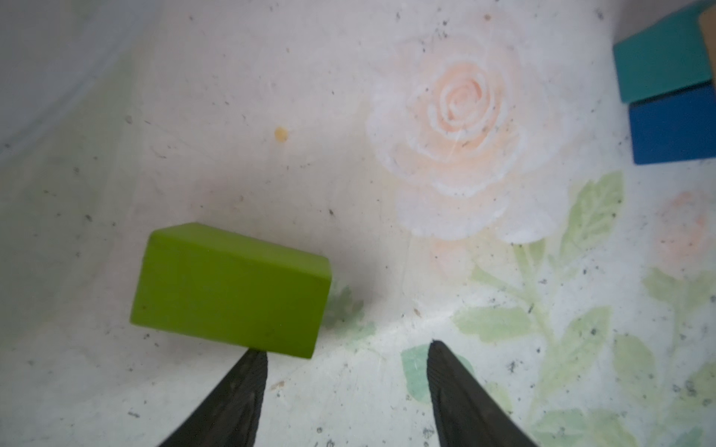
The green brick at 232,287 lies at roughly 85 mm from the camera.
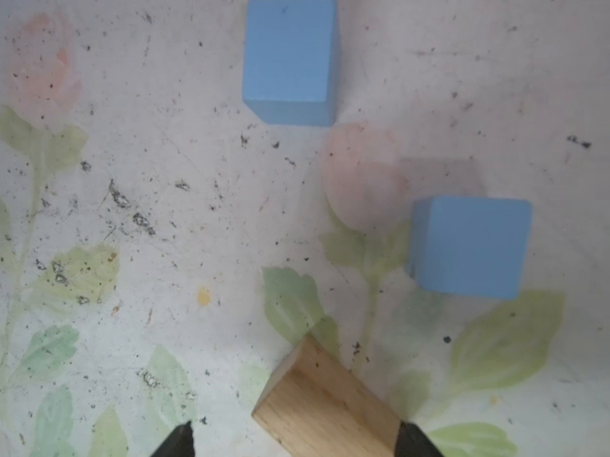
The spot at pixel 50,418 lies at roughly 165 mm from the camera.
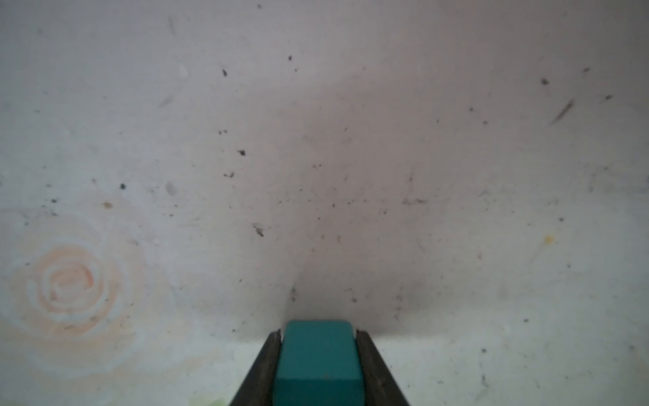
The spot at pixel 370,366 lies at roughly 72 mm from the camera.
